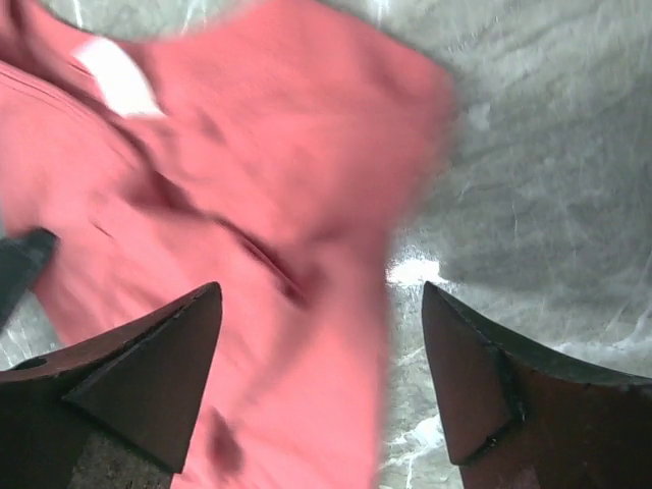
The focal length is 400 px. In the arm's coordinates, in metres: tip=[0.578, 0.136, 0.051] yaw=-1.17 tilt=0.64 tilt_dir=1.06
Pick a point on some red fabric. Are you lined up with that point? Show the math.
Red fabric: pixel (300, 138)
Spot straight below the gripper: (348, 264)
Offset right in the image ~ -0.021 m
Offset up in the image ~ 0.052 m
Image right, in the arm's axes = (cos(yaw), sin(yaw)) = (cos(-1.17), sin(-1.17)) = (0.390, -0.921)
Image up, in the arm's axes = (-sin(yaw), cos(yaw)) = (0.921, 0.390)
Move = offset right * image right + offset up * image up = -0.021 * (0.390, -0.921) + 0.052 * (0.921, 0.390) = (0.040, 0.040) m
Target = tip + move = (0.578, 0.136) + (0.040, 0.040) = (0.618, 0.176) m
Distance to move = sqrt(0.040**2 + 0.040**2) = 0.057 m
Lined up (within 0.02 m)? 0.057 >= 0.02, so no
